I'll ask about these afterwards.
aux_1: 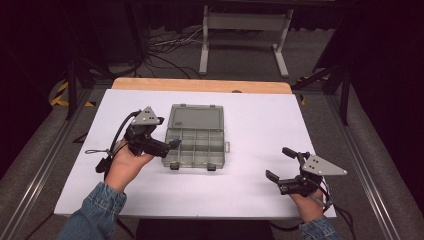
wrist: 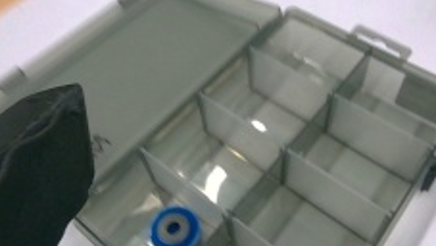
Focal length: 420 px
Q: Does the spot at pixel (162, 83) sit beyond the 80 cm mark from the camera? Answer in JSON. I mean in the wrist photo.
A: {"estimate": false}
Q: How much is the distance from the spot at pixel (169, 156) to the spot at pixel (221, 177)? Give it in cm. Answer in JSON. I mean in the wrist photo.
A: {"estimate_cm": 3.7}
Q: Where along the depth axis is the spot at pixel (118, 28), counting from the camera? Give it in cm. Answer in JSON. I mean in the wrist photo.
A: {"estimate_cm": 35.0}
